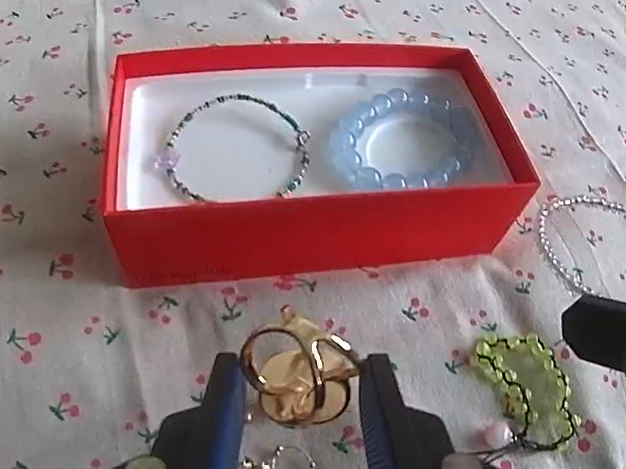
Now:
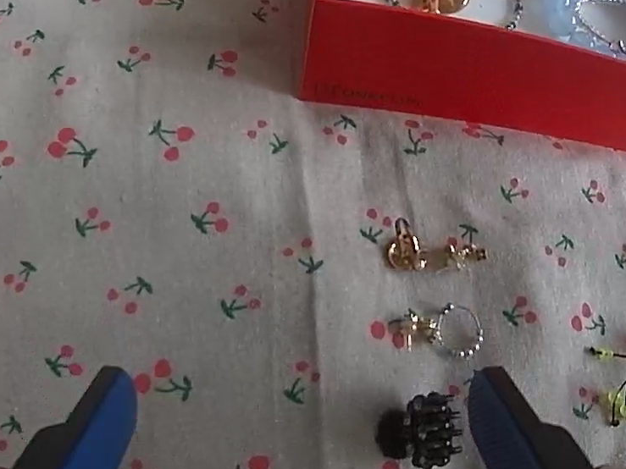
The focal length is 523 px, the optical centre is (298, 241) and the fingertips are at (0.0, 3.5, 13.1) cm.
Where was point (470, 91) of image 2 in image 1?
[268, 253]
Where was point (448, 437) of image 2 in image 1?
out of view
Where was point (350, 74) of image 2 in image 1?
[160, 264]
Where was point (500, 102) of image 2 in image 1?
[301, 255]
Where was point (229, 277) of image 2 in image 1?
[85, 453]
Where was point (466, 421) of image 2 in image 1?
out of view
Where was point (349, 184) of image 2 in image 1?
[177, 357]
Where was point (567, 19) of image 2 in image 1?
[352, 159]
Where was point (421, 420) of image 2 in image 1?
out of view
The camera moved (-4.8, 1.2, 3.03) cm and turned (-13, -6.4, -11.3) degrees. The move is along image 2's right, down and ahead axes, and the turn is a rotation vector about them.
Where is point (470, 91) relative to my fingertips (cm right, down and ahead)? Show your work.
Match in image 1: (268, 253)
Lens distortion: too large to triangulate
Depth by eye ~ 17.8 cm
Right of the camera ~ 6.3 cm
Down from the camera ~ -5.5 cm
From the fingertips = (right, down, depth) - fingertips = (6.3, -5.5, 17.8) - (0.0, 3.5, 13.1) = (6.3, -9.0, 4.7) cm
Would the fingertips close on that exact spot? no
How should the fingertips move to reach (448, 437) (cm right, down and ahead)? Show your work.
Match in image 1: out of view, so can't triangulate
Depth by eye ~ 14.2 cm
Right of the camera ~ 4.4 cm
Down from the camera ~ 5.8 cm
From the fingertips = (right, down, depth) - fingertips = (4.4, 5.8, 14.2) - (0.0, 3.5, 13.1) = (4.4, 2.3, 1.1) cm
Would the fingertips close on that exact spot? no
